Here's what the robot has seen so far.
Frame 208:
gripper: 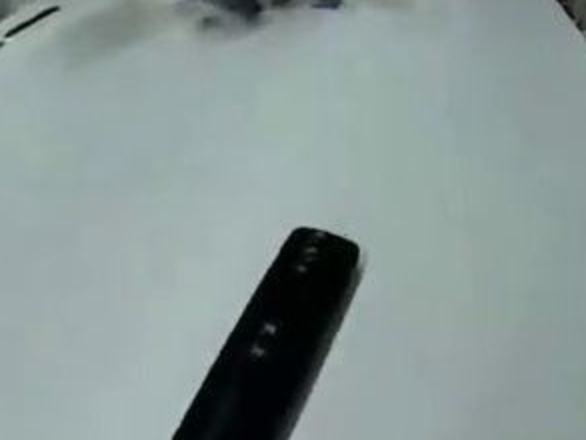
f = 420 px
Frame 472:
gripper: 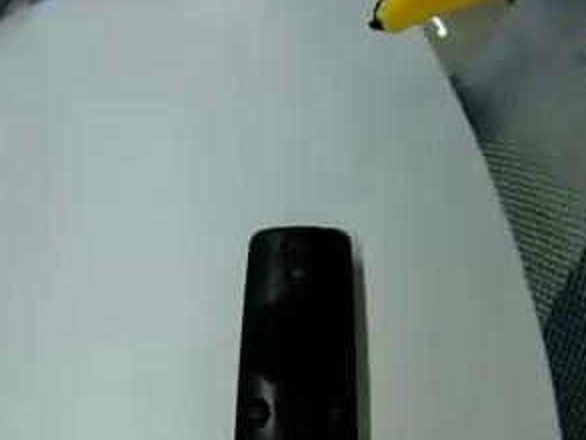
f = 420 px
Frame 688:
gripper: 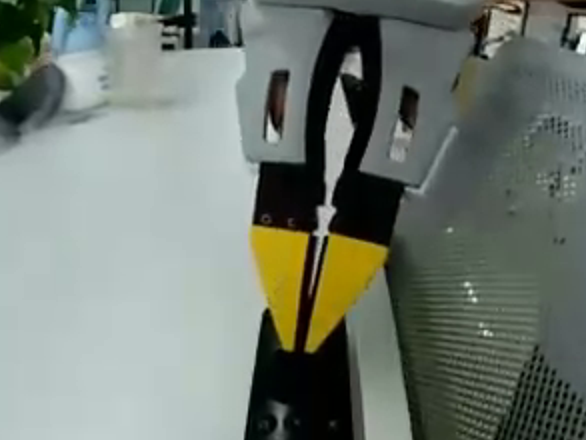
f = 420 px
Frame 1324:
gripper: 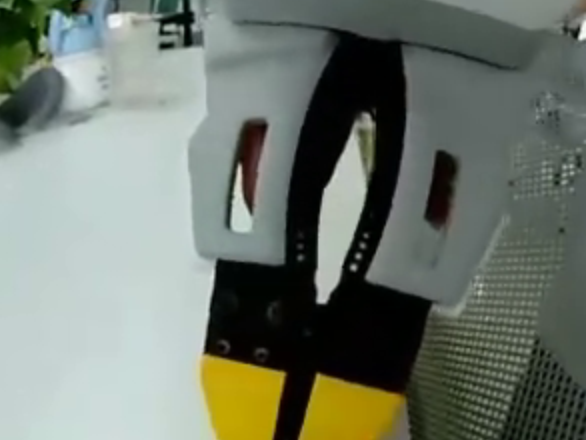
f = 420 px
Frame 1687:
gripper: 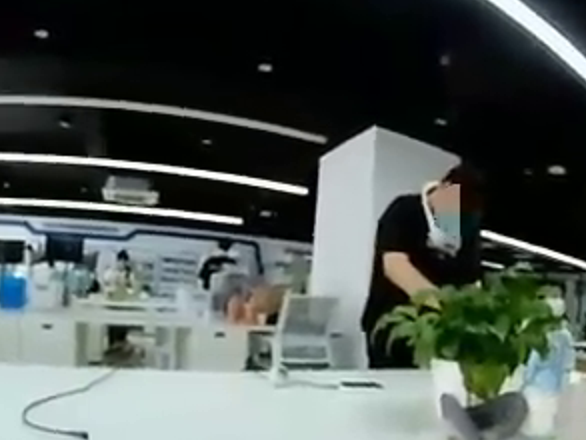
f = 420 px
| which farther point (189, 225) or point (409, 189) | point (189, 225) |
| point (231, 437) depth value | 0.612 m |
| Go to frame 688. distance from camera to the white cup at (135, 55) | 0.535 m |
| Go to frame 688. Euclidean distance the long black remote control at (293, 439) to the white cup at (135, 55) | 0.560 m |
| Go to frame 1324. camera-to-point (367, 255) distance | 0.094 m |
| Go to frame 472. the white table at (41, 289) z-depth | 0.162 m |
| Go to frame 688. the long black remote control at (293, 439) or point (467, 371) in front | the long black remote control at (293, 439) |
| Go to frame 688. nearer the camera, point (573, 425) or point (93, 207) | point (573, 425) |
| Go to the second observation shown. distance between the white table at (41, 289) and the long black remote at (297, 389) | 0.125 m |
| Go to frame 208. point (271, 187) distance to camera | 0.259 m |
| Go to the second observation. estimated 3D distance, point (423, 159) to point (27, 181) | 0.208 m |
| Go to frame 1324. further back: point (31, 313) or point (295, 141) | point (31, 313) |
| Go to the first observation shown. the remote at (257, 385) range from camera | 0.161 m |
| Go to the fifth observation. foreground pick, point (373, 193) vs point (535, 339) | point (535, 339) |
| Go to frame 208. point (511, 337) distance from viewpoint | 0.185 m |
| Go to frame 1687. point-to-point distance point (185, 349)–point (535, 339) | 2.442 m |
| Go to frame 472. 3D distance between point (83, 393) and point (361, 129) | 0.172 m |
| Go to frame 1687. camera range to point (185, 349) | 2.699 m |
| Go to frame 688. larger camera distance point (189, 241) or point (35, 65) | point (35, 65) |
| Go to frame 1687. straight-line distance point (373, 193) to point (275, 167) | 1.904 m |
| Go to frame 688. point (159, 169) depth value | 0.368 m |
